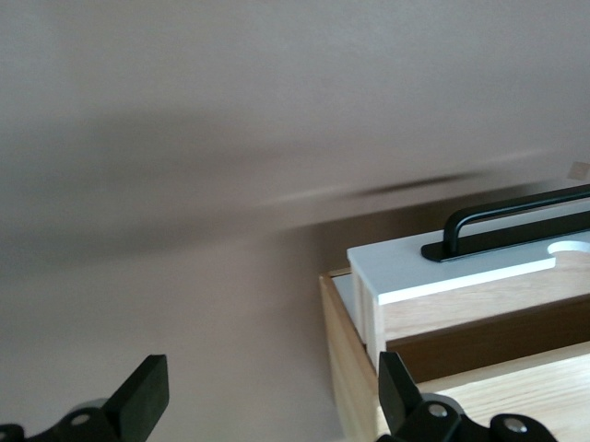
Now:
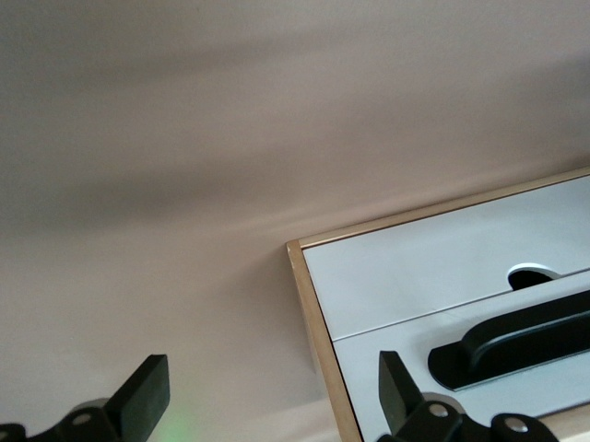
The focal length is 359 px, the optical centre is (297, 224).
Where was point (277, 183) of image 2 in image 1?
[316, 226]
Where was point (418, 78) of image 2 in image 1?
[410, 160]
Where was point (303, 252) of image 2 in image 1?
[332, 279]
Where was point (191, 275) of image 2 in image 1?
[247, 295]
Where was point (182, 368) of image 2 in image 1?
[224, 385]
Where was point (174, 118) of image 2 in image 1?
[256, 177]
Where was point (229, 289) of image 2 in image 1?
[273, 310]
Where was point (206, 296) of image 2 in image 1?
[255, 315]
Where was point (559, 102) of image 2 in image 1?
[508, 179]
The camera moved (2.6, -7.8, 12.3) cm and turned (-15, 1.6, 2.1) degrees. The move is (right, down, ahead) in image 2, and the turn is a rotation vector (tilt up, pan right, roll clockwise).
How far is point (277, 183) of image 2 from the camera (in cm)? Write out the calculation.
In image 1: (316, 226)
Lens distortion: small
Corrected for the turn = (316, 226) rotated by (15, -1.6, -2.1) degrees = (305, 129)
Shift in y = 129 − 183 = -54 px
Pixels from centre = 129 − 224 = -95 px
Depth = (focal length × move down − pixels from centre × move ahead) ÷ shift = (359 × (-7.8) − (-95) × 12.3) ÷ (-54) = (-2800.2 − (-1168.5)) ÷ (-54) = -1631.7 ÷ (-54) = 30.2 cm
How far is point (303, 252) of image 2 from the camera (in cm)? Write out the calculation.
In image 1: (332, 279)
Lens distortion: small
Corrected for the turn = (332, 279) rotated by (15, -1.6, -2.1) degrees = (322, 183)
Shift in y = 183 − 252 = -69 px
Pixels from centre = 183 − 224 = -41 px
Depth = (focal length × move down − pixels from centre × move ahead) ÷ shift = (359 × (-7.8) − (-41) × 12.3) ÷ (-69) = (-2800.2 − (-504.3)) ÷ (-69) = -2295.9 ÷ (-69) = 33.3 cm
